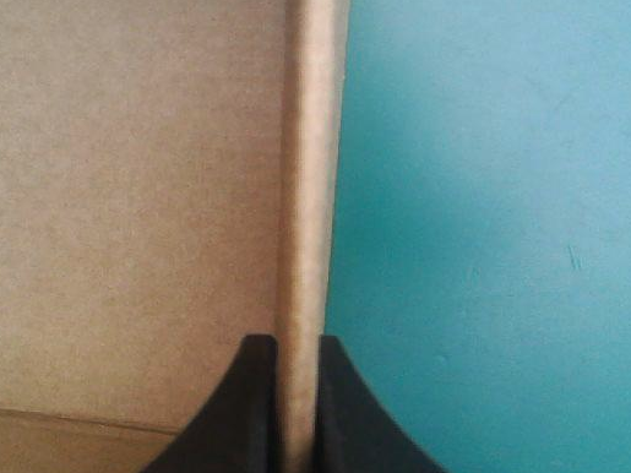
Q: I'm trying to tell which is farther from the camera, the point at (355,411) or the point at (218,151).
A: The point at (218,151)
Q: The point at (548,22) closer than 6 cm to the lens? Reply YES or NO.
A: NO
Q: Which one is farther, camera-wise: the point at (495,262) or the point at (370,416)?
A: The point at (495,262)
